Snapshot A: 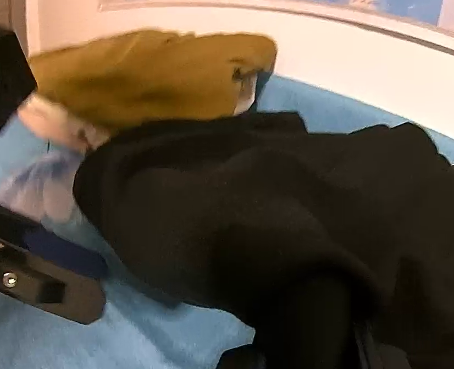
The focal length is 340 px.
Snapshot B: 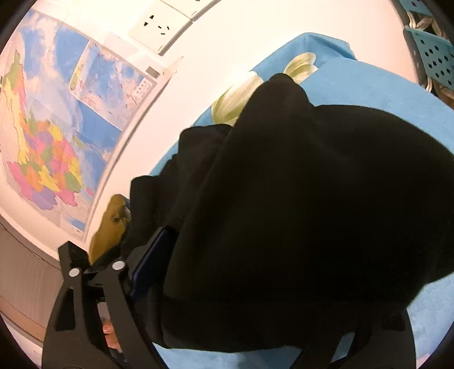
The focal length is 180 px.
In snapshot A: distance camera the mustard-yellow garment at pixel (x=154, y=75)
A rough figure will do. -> 32 cm.
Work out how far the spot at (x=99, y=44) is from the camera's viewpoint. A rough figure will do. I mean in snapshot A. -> 41 cm.
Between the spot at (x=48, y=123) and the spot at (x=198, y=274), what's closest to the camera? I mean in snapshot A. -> The spot at (x=198, y=274).
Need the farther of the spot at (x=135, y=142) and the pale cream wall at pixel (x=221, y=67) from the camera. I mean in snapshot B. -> The spot at (x=135, y=142).
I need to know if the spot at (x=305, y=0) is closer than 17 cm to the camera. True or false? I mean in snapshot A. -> False.
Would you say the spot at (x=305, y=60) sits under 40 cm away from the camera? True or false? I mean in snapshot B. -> True.
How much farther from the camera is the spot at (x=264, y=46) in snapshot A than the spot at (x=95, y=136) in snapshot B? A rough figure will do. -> 11 cm.
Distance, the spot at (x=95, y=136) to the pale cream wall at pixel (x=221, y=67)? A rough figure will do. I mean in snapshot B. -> 31 cm.
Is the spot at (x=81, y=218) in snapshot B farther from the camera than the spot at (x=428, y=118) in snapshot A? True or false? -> True.
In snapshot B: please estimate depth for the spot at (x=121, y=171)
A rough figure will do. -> 39 cm.
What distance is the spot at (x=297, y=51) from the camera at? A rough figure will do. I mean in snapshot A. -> 41 cm.
